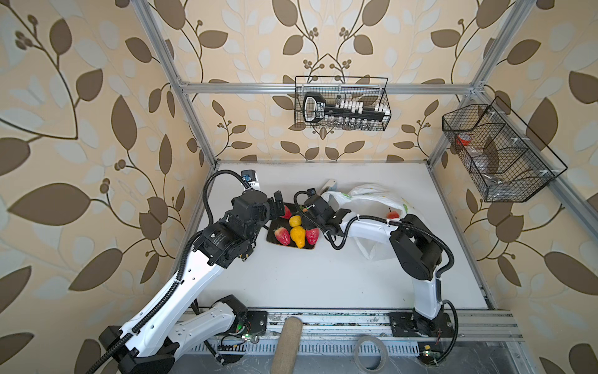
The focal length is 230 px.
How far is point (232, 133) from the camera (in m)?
1.130
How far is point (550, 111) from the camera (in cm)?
64.7
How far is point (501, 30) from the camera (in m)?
0.784
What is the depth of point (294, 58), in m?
0.859
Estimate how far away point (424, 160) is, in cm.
125.1
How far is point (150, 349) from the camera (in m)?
0.384
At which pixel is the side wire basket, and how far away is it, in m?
(507, 162), 0.741 m
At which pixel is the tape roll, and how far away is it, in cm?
(384, 351), 71.8 cm
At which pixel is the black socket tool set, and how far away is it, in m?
(353, 114), 0.836 m
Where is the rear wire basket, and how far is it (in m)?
(316, 107), 0.850 m
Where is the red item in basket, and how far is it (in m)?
(463, 139), 0.899 m
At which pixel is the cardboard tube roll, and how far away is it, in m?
(286, 349), 0.679 m
